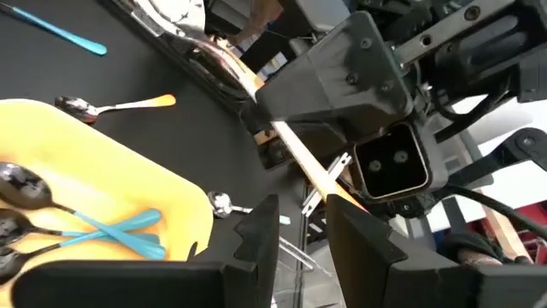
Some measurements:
If you want to line up with the orange-handled spoon at (120, 105), is it a left or a right move?
left

Estimate how much forward motion is left before the fingertips draw level with the orange-handled spoon at (120, 105). (Unit: cm)
26.9 centimetres

